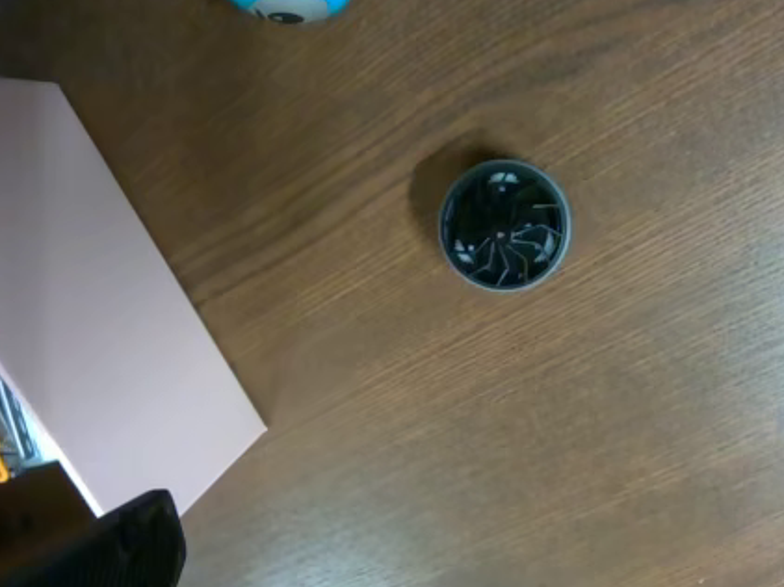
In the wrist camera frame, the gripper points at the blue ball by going up.
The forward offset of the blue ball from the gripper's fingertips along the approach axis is 15.8 centimetres.
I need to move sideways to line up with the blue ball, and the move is 6.0 centimetres to the left.
